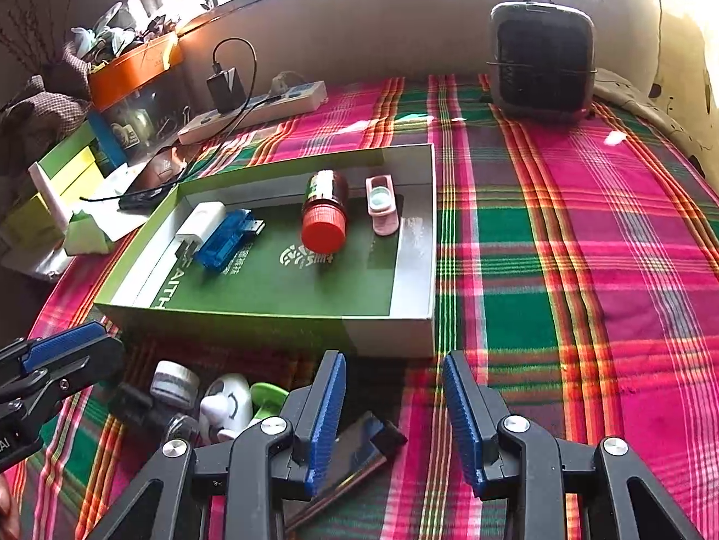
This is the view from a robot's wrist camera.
> Which object, the dark heater at 544,44 or the small jar at 324,210, has more distance to the camera? Use a full sentence.
Of the pair the dark heater at 544,44 and the small jar at 324,210, the one farther out is the dark heater.
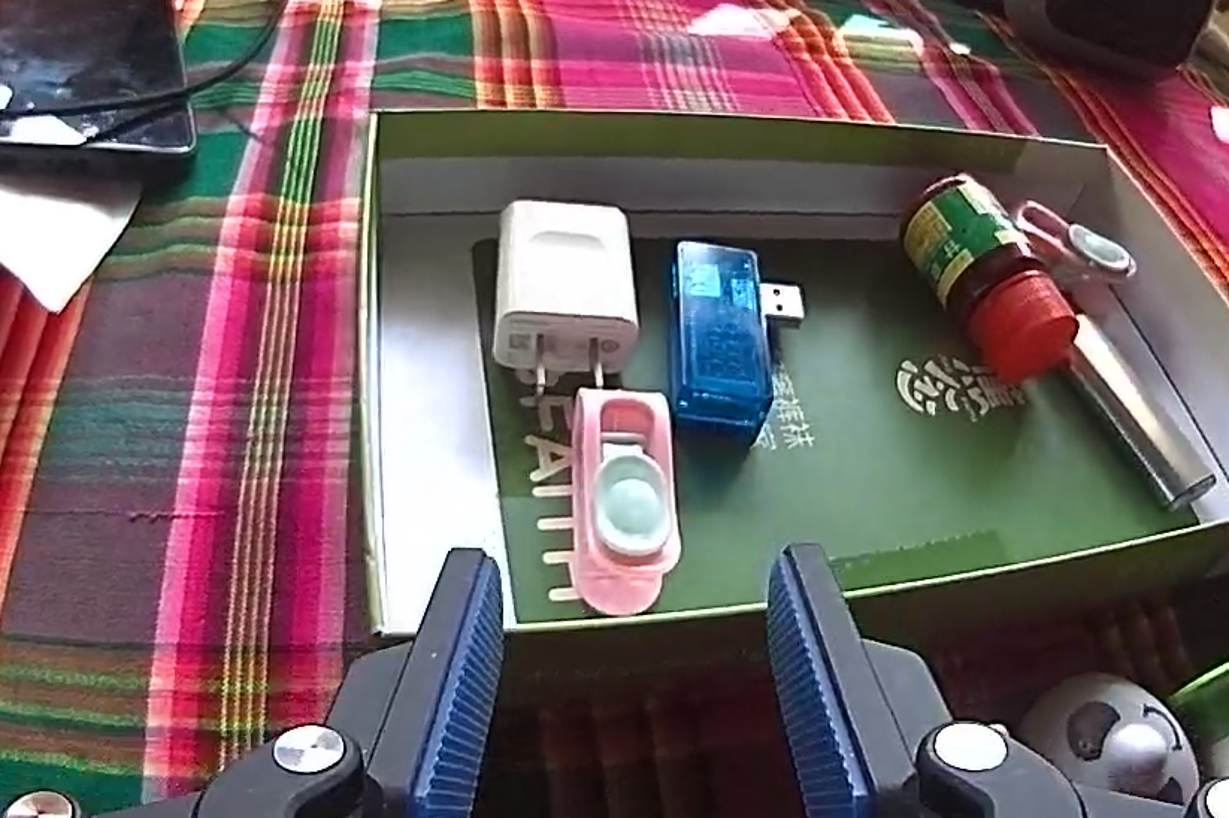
> Which object, the pink clip at 626,517 or the white charger, has more distance to the camera? Use a full sentence.
Of the pair the pink clip at 626,517 and the white charger, the one farther out is the white charger.
